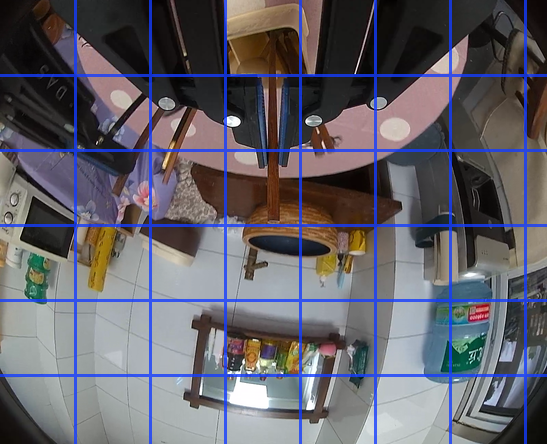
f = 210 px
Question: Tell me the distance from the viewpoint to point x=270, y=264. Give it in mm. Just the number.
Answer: 1058

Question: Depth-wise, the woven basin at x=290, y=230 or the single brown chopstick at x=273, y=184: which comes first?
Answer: single brown chopstick

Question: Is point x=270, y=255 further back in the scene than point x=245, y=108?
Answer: yes

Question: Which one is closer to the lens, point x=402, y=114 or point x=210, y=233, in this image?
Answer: point x=402, y=114

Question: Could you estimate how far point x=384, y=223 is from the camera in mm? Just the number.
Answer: 818

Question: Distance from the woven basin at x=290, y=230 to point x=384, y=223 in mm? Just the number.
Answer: 450

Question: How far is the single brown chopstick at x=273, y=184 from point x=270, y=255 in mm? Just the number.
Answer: 990

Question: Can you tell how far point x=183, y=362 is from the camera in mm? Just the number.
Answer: 831

